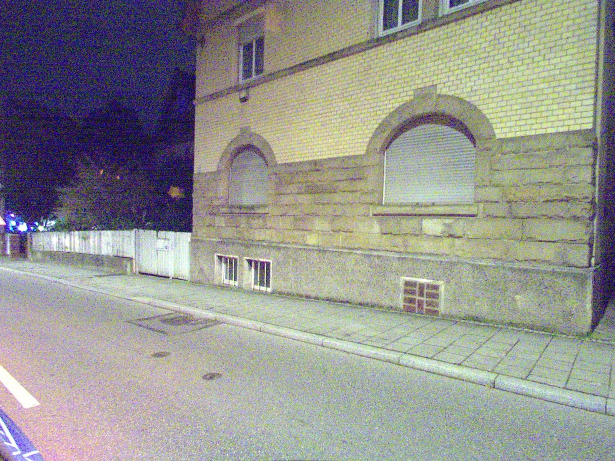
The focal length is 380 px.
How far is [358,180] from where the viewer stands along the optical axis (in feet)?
23.9

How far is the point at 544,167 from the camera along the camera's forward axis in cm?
527

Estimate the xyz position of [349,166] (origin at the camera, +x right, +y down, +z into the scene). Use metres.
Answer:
(0.81, -1.20, 7.41)

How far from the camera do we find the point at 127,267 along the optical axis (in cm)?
1324

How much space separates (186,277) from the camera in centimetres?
1130

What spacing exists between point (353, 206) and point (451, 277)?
2214 mm

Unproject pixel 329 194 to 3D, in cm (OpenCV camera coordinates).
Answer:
(45, -70, 770)

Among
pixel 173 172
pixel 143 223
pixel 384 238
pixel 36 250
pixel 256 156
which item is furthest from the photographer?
pixel 173 172

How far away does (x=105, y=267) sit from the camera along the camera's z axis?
14.5 m

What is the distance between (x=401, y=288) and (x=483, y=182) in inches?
83.7

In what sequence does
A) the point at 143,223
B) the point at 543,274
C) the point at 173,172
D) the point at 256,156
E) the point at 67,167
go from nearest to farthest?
the point at 543,274 → the point at 256,156 → the point at 143,223 → the point at 173,172 → the point at 67,167

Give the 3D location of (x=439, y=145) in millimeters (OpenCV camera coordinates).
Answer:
(2232, -1396, 6495)

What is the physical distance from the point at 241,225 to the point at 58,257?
13.4m

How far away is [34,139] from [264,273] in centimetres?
2684

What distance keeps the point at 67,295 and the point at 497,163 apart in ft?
32.8

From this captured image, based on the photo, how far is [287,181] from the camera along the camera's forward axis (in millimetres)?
8513

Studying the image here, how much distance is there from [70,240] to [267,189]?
12.8 m

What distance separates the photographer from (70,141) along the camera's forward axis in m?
29.0

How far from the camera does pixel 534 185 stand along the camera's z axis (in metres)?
5.36

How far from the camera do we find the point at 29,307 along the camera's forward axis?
7962 mm

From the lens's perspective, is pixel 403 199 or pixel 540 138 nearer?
pixel 540 138

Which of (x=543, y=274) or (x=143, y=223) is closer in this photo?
(x=543, y=274)
